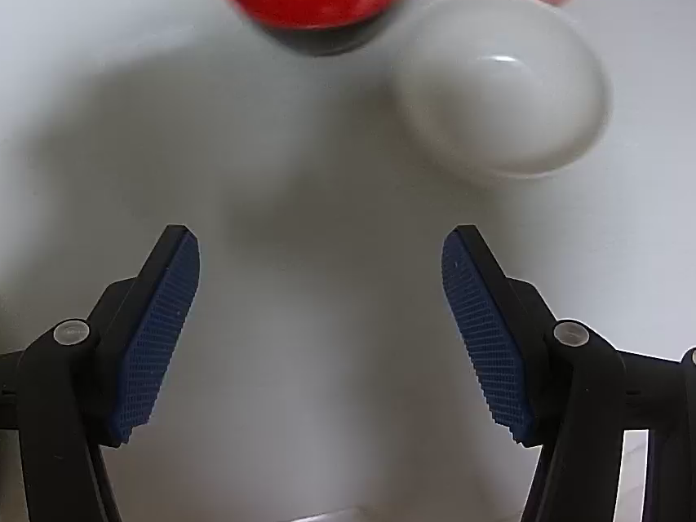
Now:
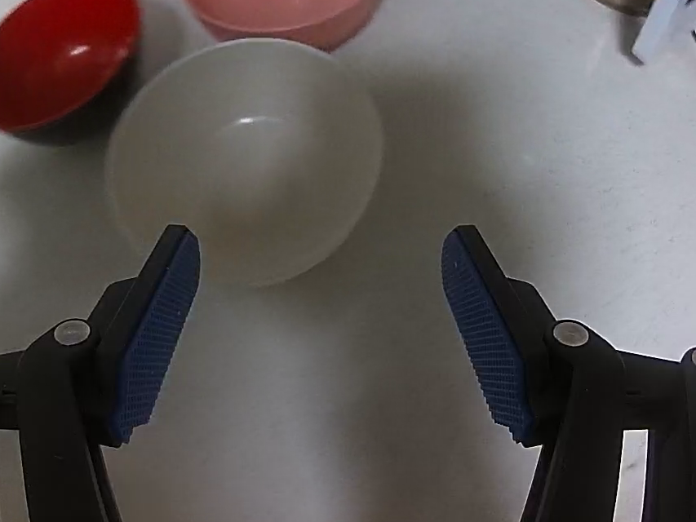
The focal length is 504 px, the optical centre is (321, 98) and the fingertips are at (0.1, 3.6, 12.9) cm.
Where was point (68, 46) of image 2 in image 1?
out of view
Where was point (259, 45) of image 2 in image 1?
out of view
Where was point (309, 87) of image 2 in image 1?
[546, 42]
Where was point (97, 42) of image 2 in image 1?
out of view
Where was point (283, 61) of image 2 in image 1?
[530, 15]
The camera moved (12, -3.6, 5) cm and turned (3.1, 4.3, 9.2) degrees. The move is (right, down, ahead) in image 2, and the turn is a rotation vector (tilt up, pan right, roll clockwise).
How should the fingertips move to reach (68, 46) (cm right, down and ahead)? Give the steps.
Match in image 1: out of view, so can't triangulate
Depth by eye ≈ 30.7 cm
Right of the camera ≈ -17.0 cm
Down from the camera ≈ -3.4 cm
Offset = (right, down, depth) - fingertips = (-17.0, -3.4, 30.7) - (0.1, 3.6, 12.9) = (-17.1, -7.0, 17.8) cm
Between the fingers? no
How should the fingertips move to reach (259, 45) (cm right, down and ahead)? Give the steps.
Match in image 1: out of view, so can't triangulate
Depth by eye ≈ 25.8 cm
Right of the camera = (x - centre x) · depth / focal length = (259 - 321) · 25.8 / 504 = -3.2 cm
Down from the camera = (y - centre y) · depth / focal length = (45 - 98) · 25.8 / 504 = -2.7 cm
Offset = (right, down, depth) - fingertips = (-3.2, -2.7, 25.8) - (0.1, 3.6, 12.9) = (-3.3, -6.3, 12.9) cm
Between the fingers? no
